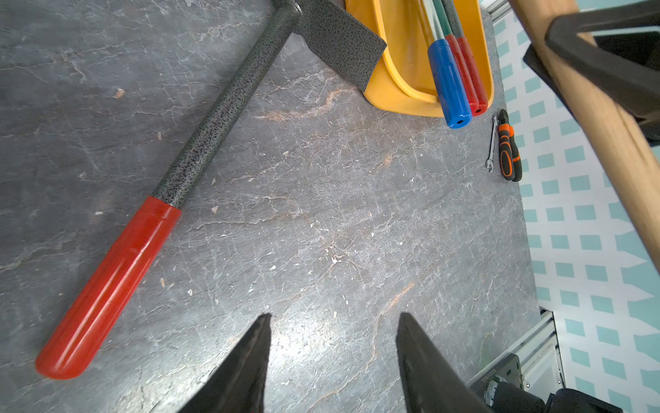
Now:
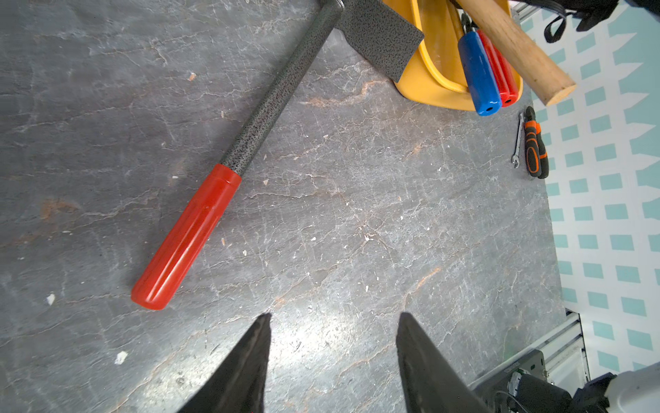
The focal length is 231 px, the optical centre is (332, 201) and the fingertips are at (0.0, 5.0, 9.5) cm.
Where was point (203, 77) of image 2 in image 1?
[134, 94]
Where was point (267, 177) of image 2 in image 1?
[217, 204]
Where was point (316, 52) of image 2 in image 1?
[271, 61]
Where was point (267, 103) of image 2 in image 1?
[210, 122]
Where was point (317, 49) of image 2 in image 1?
[271, 57]
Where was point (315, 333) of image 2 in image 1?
[276, 372]
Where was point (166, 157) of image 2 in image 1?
[86, 191]
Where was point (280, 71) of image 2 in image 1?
[227, 83]
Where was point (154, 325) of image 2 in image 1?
[74, 392]
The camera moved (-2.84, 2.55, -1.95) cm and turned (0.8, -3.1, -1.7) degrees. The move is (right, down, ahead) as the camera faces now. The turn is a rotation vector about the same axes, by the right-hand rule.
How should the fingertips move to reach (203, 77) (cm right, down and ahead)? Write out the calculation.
In image 1: (134, 94)
Lens distortion: small
Corrected for the turn = (134, 94) rotated by (-0.8, 3.1, 1.7) degrees = (159, 97)
Parallax in x = 159 - 203 = -44 px
Pixels from centre = 159 - 332 = -173 px
Depth = (focal length × move right - pixels from centre × move ahead) / parallax = (231 × (-2.84) - (-173) × (-1.95)) / (-44) = (-656.04 - 337.35) / (-44) = -993.39 / (-44) = 22.6 cm
Right of the camera ≈ -12.6 cm
Down from the camera ≈ -11.3 cm
From the fingertips = (right, down, depth) - fingertips = (-12.6, -11.3, 22.6) - (0.0, 5.0, 9.5) = (-12.6, -16.3, 13.1) cm
Between the fingers? no
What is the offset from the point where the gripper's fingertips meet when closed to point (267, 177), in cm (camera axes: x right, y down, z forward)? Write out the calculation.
In image 1: (217, 204)
Lens distortion: small
Corrected for the turn = (217, 204) rotated by (-0.8, 3.1, 1.7) degrees = (232, 204)
Parallax in x = 232 - 267 = -35 px
Pixels from centre = 232 - 332 = -100 px
Depth = (focal length × move right - pixels from centre × move ahead) / parallax = (231 × (-2.84) - (-100) × (-1.95)) / (-35) = (-656.04 - 195) / (-35) = -851.04 / (-35) = 24.3 cm
Right of the camera ≈ -6.8 cm
Down from the camera ≈ -2.3 cm
From the fingertips = (right, down, depth) - fingertips = (-6.8, -2.3, 24.3) - (0.0, 5.0, 9.5) = (-6.8, -7.3, 14.8) cm
Between the fingers? no
